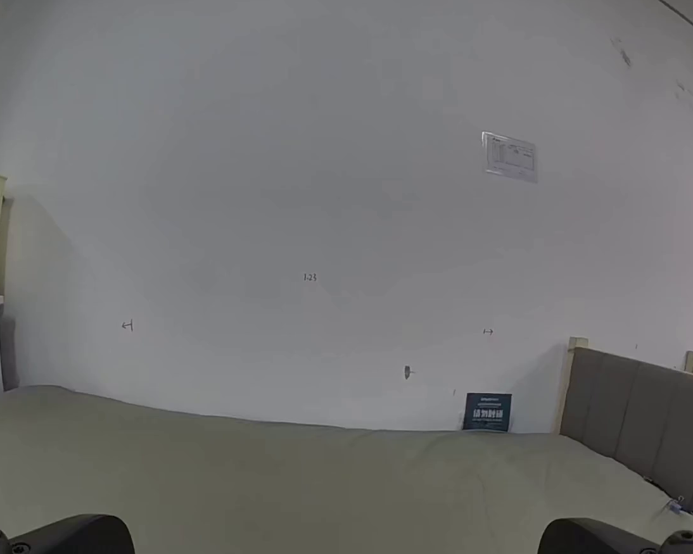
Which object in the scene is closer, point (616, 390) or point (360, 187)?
point (616, 390)

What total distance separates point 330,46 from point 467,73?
508mm

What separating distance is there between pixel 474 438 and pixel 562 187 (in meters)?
0.963

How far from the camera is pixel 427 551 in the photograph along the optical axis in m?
0.439

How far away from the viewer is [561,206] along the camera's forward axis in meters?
1.184

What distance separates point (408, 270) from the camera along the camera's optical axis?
1.144 meters

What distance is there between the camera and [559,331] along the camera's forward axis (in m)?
1.151

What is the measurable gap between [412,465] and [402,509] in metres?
0.216

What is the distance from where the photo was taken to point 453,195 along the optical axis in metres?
1.167

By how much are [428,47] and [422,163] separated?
0.507m

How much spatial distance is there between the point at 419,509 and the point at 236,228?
95.3cm

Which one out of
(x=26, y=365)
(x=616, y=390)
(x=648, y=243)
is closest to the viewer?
(x=616, y=390)

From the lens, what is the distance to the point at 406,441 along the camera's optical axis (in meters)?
0.939

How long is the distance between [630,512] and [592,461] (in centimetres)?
26.9

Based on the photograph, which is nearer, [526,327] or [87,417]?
[87,417]

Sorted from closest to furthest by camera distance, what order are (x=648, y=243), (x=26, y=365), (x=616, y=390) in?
(x=616, y=390), (x=26, y=365), (x=648, y=243)

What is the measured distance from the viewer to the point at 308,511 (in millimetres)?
547

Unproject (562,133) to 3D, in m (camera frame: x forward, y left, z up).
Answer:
(1.205, -0.836, 0.598)

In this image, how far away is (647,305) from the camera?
3.868ft

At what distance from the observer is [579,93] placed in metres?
1.222

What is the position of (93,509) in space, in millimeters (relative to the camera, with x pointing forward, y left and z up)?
(421, 440, -374)

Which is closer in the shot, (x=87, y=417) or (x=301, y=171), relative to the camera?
(x=87, y=417)

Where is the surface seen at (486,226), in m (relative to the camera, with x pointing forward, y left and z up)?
(1.165, -0.471, 0.181)
